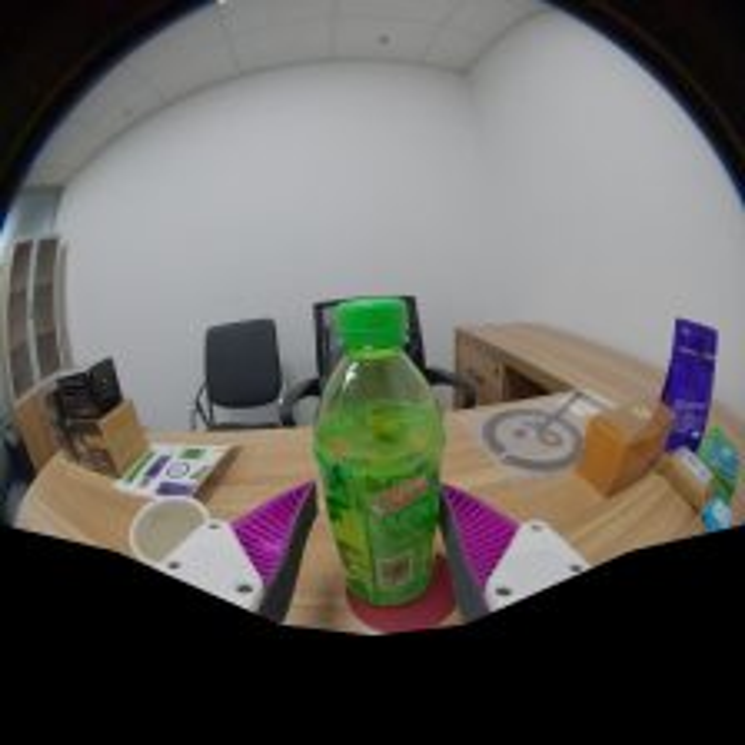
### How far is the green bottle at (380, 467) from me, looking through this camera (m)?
0.100 m

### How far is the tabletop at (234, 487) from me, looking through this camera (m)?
0.298 m

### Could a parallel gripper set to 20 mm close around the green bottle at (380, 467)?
no

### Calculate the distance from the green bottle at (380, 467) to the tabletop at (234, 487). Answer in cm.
28.1 cm

